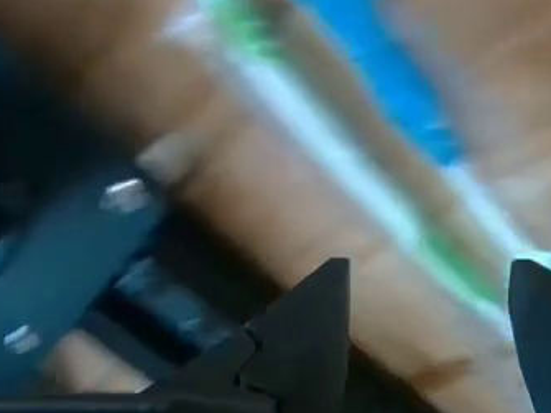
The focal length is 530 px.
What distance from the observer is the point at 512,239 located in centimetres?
13.4

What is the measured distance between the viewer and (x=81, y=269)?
0.541 ft

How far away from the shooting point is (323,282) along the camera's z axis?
0.295 feet

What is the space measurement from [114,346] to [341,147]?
0.113m

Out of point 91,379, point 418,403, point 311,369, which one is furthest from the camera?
point 91,379

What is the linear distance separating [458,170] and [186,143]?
7.6 cm

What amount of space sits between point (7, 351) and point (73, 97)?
8.7 cm

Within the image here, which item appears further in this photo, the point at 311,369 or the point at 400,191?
the point at 400,191

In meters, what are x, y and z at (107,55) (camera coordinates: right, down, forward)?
(-0.044, -0.040, 0.150)

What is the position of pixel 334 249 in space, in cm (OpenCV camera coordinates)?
(1.8, 1.3, 15.9)

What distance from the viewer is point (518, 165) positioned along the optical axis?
0.399ft

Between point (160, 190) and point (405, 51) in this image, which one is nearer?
point (405, 51)

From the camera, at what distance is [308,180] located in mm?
147

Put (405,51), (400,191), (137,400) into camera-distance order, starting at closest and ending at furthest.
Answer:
(137,400), (405,51), (400,191)

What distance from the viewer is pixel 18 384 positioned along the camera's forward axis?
0.662 ft

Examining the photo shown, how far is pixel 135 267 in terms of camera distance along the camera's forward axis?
0.162 meters

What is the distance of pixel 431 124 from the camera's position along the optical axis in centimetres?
12.3

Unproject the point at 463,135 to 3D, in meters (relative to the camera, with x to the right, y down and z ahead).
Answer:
(0.045, -0.017, 0.123)

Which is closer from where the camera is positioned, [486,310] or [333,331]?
[333,331]

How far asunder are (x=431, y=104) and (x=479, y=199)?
0.029m

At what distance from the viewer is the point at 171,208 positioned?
6.75 inches

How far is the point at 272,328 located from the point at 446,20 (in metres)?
0.076

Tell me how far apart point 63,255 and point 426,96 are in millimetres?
111
